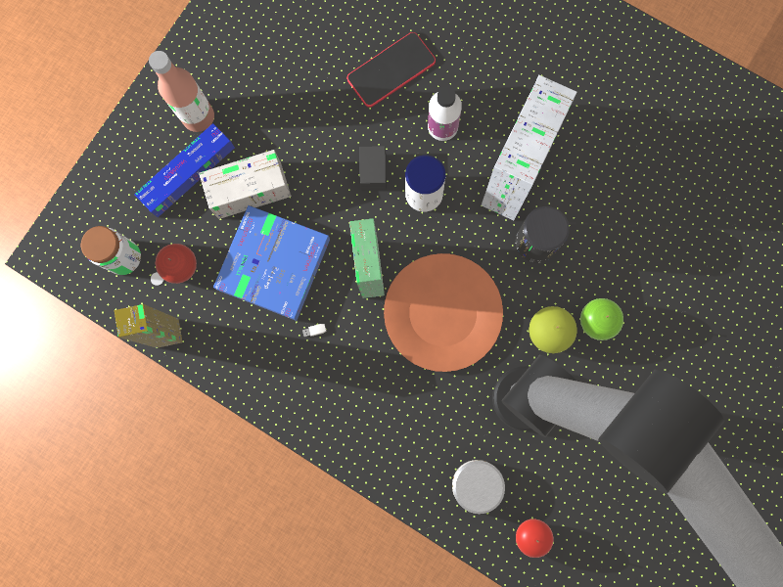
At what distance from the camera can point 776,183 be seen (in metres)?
1.41

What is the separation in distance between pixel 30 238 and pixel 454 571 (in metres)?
1.33

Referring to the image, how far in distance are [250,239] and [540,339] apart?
20.58 inches

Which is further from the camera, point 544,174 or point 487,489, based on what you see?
point 544,174

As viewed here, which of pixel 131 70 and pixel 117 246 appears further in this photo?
pixel 131 70

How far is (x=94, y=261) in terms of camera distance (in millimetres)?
1301

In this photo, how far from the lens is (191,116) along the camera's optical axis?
137.8 centimetres

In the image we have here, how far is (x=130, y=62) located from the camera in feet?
7.63

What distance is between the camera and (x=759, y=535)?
2.586 ft

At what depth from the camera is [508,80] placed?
4.753 ft

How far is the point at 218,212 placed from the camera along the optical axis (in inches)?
54.57

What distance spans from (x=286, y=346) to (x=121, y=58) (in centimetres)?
136.2

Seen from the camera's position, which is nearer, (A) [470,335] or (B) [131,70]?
(A) [470,335]

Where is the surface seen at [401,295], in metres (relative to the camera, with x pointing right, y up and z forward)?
(0.018, -0.004, 1.382)

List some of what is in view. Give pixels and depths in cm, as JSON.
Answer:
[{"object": "box", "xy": [373, 168], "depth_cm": 138.1}]

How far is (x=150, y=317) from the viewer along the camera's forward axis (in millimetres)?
1230

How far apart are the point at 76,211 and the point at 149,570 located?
1.11m

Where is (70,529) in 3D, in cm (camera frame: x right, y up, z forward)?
(-85.1, -62.8, 212.6)
